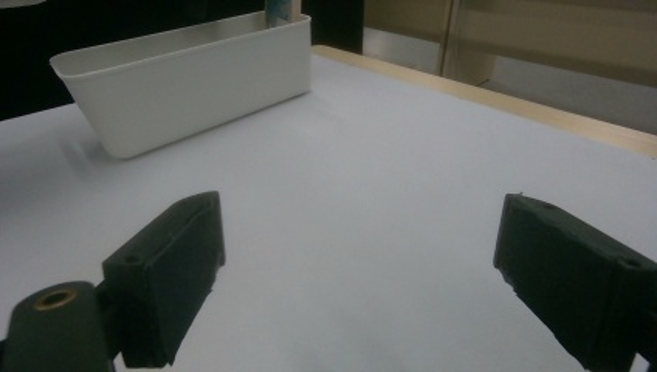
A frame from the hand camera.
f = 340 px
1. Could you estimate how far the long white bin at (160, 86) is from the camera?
The depth is 0.34 m.
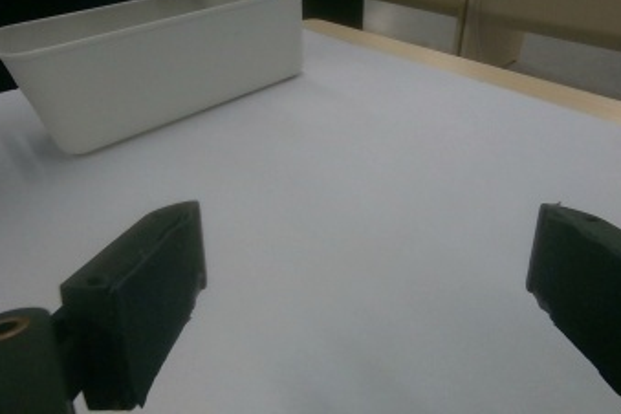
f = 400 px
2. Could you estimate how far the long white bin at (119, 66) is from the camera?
The depth is 0.33 m.
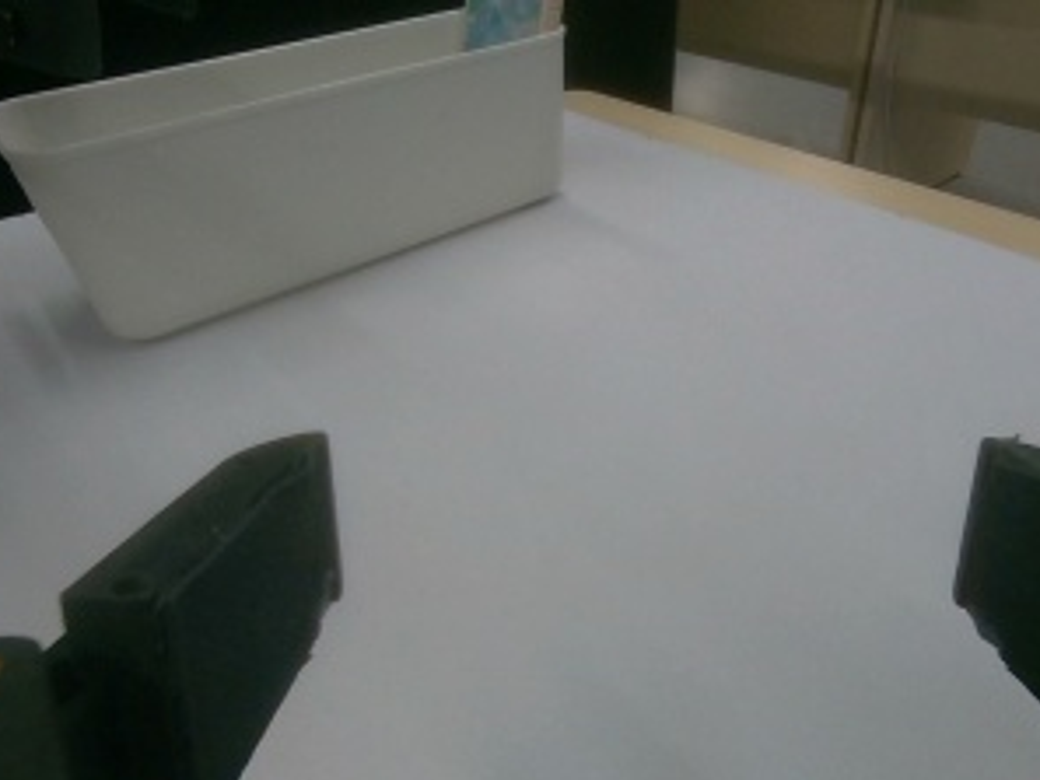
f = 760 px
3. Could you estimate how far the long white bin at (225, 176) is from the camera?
The depth is 0.34 m.
